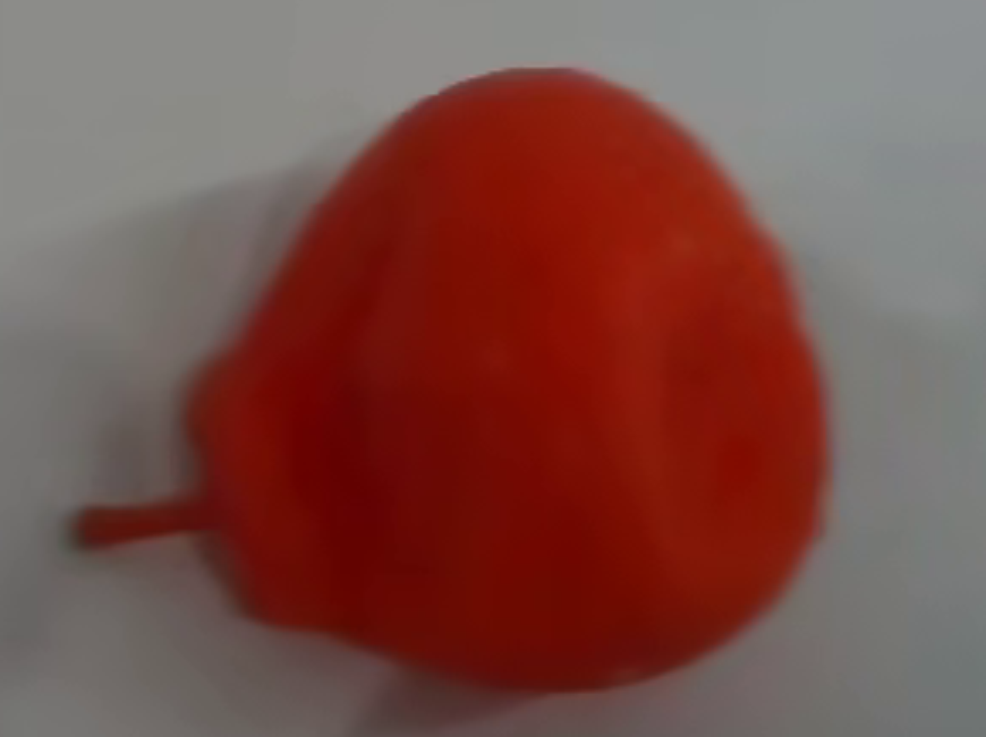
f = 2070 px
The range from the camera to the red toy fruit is 10 inches.
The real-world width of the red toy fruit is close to 3 inches.
